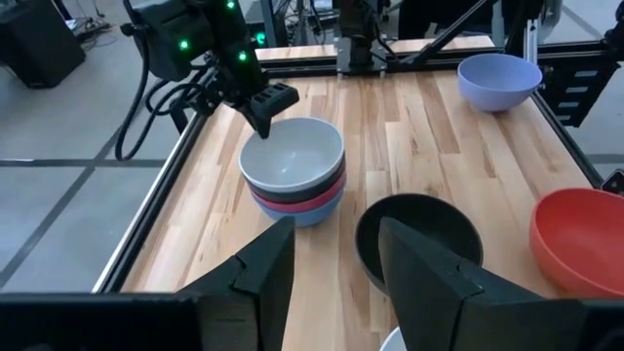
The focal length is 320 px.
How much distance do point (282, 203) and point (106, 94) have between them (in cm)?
311.2

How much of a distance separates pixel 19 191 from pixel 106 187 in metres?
0.604

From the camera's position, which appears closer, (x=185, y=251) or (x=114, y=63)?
(x=185, y=251)

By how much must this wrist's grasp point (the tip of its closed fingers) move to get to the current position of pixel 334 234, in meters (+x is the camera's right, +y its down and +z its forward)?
(0.022, 0.068, 0.384)

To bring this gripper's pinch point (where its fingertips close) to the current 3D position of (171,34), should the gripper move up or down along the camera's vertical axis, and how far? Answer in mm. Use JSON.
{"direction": "up", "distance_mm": 167}

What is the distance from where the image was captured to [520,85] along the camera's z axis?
2.116 ft

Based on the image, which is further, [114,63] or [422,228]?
[114,63]

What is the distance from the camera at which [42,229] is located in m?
1.748

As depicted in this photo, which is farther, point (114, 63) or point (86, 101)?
point (114, 63)

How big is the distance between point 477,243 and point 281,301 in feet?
1.240

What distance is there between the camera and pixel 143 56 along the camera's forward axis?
34.0 cm

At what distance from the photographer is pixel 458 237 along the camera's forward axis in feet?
1.367

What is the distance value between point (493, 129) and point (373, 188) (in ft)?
0.952

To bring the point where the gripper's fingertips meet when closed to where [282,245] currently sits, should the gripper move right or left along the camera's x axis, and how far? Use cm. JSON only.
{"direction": "left", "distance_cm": 1.8}

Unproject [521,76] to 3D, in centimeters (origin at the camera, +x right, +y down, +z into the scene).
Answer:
(42.7, -21.0, 64.5)

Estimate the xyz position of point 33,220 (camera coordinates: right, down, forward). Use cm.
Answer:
(-162.0, 24.5, 180.5)

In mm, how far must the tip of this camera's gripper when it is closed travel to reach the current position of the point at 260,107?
326

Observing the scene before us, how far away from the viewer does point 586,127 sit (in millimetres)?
1894

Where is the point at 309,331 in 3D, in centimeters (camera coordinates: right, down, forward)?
(-0.6, 19.4, 39.8)

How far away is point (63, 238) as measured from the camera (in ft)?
5.529

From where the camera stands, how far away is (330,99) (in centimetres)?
75.6

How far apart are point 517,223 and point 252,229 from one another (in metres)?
0.411

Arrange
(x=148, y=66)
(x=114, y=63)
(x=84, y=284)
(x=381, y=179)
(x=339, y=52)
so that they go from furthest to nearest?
(x=114, y=63) > (x=84, y=284) > (x=339, y=52) > (x=381, y=179) > (x=148, y=66)

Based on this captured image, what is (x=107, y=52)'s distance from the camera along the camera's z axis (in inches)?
137.40

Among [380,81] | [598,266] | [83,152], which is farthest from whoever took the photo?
[83,152]

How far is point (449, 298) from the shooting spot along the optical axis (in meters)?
0.064

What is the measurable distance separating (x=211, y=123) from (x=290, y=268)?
70.4 centimetres
